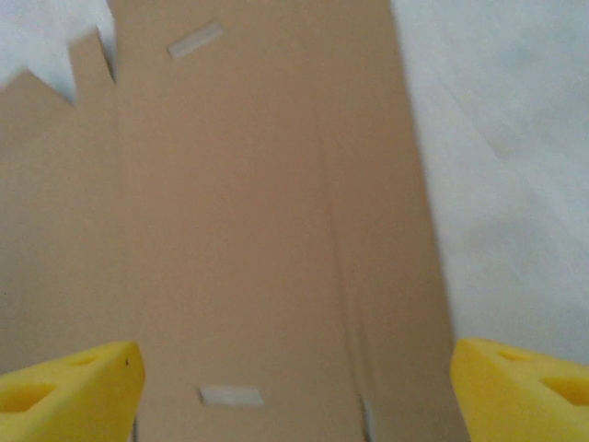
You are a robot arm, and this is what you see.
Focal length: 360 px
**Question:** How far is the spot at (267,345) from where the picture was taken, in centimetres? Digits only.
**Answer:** 17.1

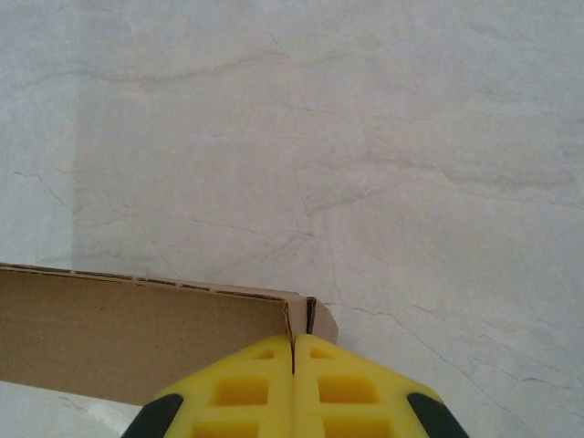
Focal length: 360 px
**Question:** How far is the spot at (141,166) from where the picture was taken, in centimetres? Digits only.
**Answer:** 32.1

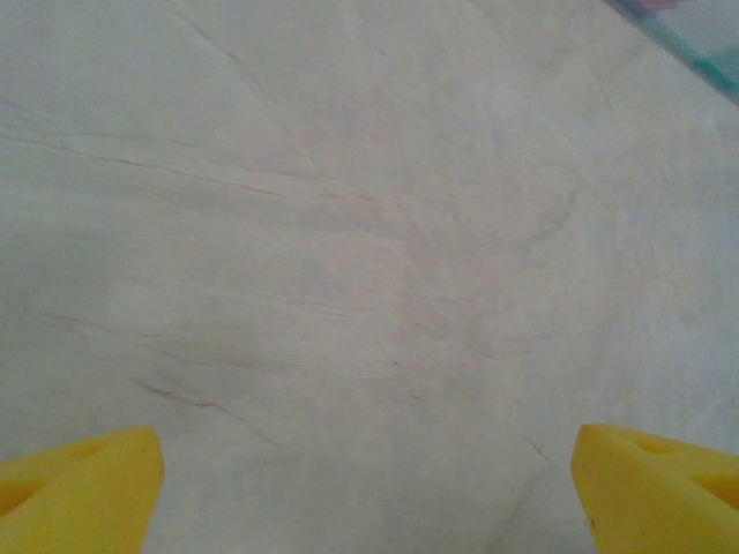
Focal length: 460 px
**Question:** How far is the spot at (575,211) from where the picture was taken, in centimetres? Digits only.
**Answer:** 25.1

